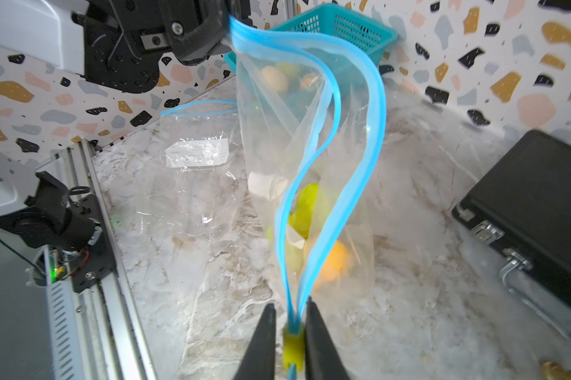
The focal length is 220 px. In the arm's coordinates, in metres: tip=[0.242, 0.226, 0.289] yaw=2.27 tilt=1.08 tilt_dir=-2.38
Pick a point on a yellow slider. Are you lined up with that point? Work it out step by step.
Yellow slider: pixel (292, 347)
Where the gripper would land, going straight down: (292, 314)
Offset right in the picture ≈ 0.000 m
Offset up in the picture ≈ -0.011 m
Picture right, in the arm's axes = (cos(yaw), sin(yaw)) = (cos(2.27), sin(2.27)) = (-0.644, 0.765)
Picture up, in the arm's axes = (-sin(yaw), cos(yaw)) = (-0.765, -0.644)
Move = offset right × picture right + offset up × picture up = 0.000 × (-0.644, 0.765) + (-0.011) × (-0.765, -0.644) = (0.008, 0.007) m
New position = tip + move = (0.242, 0.226) + (0.008, 0.007) = (0.250, 0.233) m
Distance to move = √(0.008² + 0.007²) = 0.011 m
Lined up (within 0.02 m)? 0.011 < 0.02, so yes
